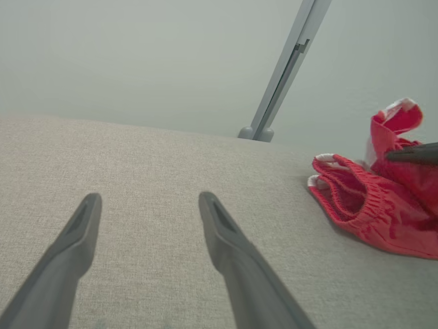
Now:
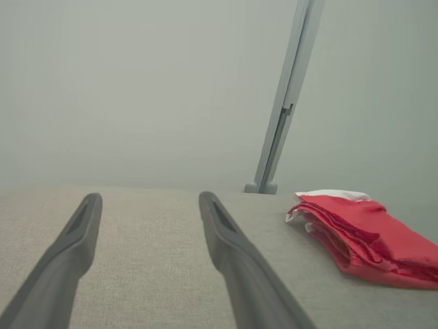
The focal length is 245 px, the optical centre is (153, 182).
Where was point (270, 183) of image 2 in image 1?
[267, 130]
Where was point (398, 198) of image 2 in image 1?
hidden
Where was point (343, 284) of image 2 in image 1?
[336, 249]
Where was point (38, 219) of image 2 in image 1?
[2, 153]
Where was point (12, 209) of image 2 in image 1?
out of view
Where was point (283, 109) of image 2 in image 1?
[297, 45]
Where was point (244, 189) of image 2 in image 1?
[239, 134]
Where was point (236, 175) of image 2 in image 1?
[232, 117]
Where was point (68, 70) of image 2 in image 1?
out of view
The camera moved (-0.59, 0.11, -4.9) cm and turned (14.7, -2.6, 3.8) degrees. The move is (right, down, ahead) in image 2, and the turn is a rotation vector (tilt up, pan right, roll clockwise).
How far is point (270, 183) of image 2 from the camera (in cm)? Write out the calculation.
In image 1: (267, 130)
Lens distortion: small
With the camera's turn undone = (267, 130) rotated by (-14.7, 2.6, -3.8) degrees = (276, 185)
Parallax in x = 276 - 270 = 6 px, too small to triangulate
Estimated depth ~ 84.1 cm
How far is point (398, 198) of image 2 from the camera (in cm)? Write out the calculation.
In image 1: hidden, so can't triangulate
Estimated depth ~ 85.7 cm
